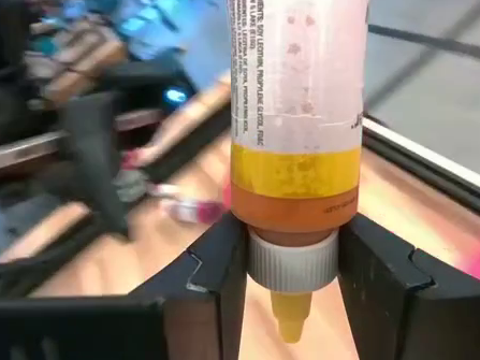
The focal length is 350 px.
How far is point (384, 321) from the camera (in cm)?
7.4
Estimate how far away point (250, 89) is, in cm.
8.5
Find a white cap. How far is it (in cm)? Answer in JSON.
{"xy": [290, 269], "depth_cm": 9.2}
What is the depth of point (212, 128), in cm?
66.9
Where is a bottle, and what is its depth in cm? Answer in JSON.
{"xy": [297, 11], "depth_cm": 7.7}
